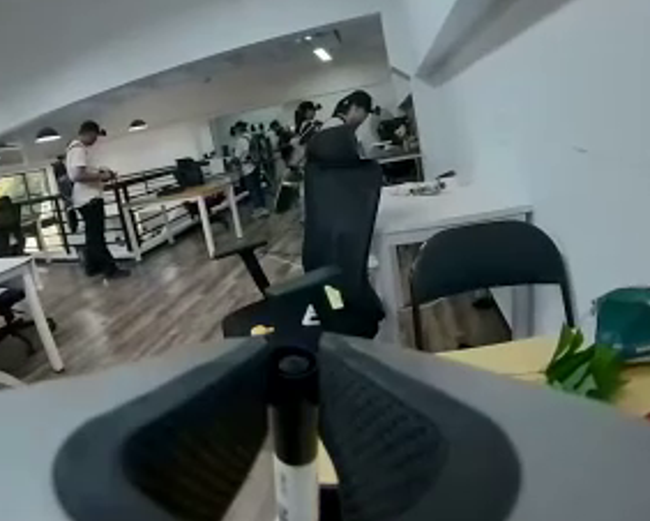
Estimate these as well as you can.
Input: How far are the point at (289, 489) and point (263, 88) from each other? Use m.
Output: Roughly 4.93 m
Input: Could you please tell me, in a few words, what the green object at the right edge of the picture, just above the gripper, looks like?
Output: Green leaves
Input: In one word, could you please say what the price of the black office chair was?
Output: Unknown
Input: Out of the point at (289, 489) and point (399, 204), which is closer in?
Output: The point at (289, 489)
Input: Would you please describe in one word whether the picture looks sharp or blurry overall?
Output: Blurry
